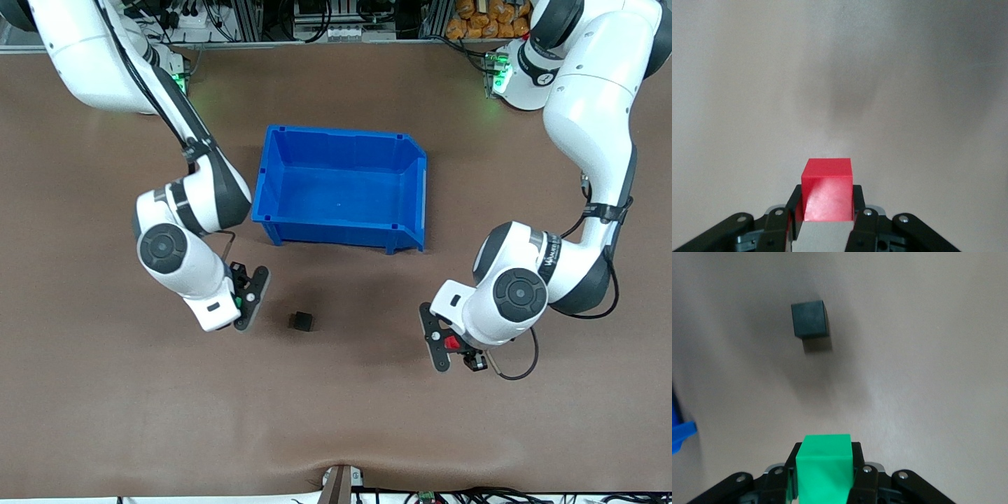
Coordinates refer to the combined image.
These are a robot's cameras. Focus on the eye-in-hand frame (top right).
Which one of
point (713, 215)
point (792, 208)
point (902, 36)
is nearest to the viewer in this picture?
point (792, 208)

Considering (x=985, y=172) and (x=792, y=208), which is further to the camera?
(x=985, y=172)

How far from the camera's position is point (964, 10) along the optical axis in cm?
24.0

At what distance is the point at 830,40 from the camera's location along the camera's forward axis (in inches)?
9.84

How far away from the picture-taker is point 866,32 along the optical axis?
0.247 meters

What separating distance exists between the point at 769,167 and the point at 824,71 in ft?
0.490

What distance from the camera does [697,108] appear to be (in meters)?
0.269

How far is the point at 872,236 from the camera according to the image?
0.089 meters

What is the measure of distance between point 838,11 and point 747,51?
0.123 metres

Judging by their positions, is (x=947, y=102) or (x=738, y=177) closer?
(x=947, y=102)

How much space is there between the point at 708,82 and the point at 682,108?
53mm

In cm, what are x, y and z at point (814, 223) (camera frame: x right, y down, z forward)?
(-4.0, 13.6, 29.0)

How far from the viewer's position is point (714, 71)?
0.261 metres

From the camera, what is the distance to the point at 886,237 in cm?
10.6

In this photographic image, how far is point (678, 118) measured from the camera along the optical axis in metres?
0.272

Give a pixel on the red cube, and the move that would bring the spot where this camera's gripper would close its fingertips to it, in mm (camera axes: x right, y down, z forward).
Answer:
(827, 189), offset (1, -21, -28)

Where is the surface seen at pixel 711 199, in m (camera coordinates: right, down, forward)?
(-0.188, 0.103, 0.290)

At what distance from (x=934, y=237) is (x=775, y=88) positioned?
23.5 centimetres
